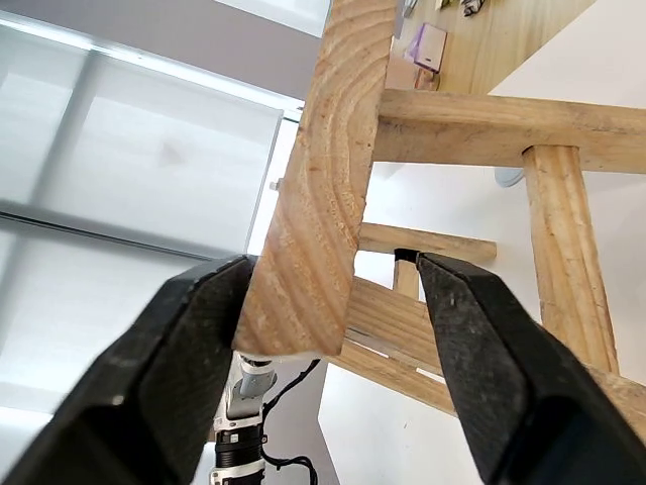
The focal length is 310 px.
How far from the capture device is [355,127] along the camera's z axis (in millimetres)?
99

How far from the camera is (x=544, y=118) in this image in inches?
5.03

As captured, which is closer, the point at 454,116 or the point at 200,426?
the point at 200,426

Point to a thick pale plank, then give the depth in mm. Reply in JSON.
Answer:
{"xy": [318, 172], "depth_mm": 91}

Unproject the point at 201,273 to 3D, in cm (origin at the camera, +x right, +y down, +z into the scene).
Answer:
(-3.1, 0.5, 7.4)

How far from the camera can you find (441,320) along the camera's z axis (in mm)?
81

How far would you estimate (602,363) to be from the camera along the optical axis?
0.355ft

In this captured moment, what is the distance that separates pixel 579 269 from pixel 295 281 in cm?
11.5

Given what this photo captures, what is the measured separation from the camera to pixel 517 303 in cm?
6.5

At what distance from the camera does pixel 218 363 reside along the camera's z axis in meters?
0.074

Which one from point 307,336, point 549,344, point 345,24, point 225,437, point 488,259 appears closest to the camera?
point 549,344

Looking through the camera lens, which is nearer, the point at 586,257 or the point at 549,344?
the point at 549,344

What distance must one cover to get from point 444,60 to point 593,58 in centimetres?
37.4

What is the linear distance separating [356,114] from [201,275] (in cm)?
7.0

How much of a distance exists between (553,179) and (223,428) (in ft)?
1.552

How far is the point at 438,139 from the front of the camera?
5.07 inches

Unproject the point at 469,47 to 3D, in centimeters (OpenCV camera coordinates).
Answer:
(22.9, -33.1, 49.7)

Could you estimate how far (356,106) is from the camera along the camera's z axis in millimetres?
102

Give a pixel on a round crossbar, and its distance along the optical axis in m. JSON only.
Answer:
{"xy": [483, 126], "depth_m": 0.124}
